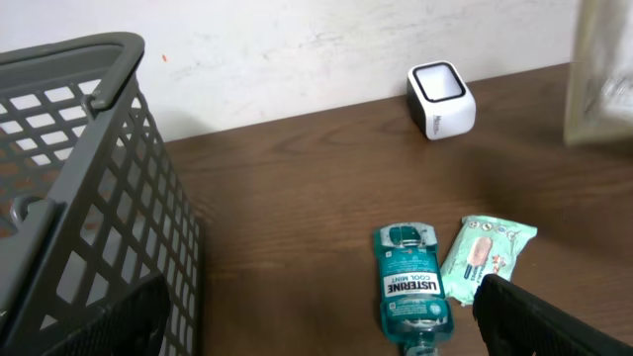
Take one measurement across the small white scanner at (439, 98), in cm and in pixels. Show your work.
True size ≈ 13.5 cm
Edges: (431, 62), (449, 135)
Size in pixels = √((449 − 431)² + (135 − 62)²) = 75 px
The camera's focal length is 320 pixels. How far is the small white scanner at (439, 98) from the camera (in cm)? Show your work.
Distance from the camera = focal length × true size ÷ size in pixels = 320 × 13.5 ÷ 75 = 57.6 cm
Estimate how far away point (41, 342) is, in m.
0.061
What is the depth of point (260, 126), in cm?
66.5
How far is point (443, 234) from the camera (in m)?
0.422
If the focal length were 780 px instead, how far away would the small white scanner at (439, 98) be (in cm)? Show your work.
Distance from the camera = focal length × true size ÷ size in pixels = 780 × 13.5 ÷ 75 = 140.4 cm
